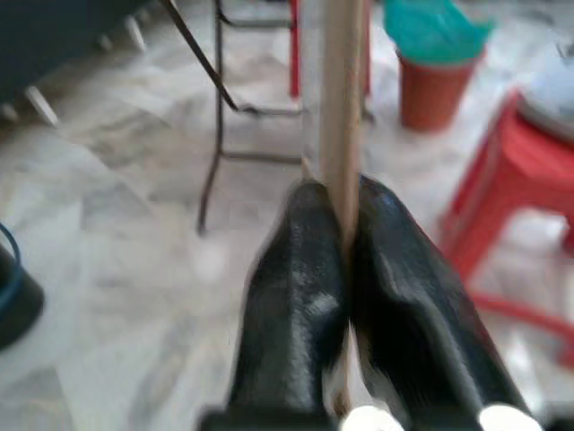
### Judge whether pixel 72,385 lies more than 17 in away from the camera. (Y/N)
Y

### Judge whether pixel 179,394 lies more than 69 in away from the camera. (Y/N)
N

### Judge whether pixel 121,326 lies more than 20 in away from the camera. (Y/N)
Y

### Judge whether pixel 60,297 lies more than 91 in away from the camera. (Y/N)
N

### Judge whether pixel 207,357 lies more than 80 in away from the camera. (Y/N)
N

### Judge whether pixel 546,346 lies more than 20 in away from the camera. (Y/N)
Y

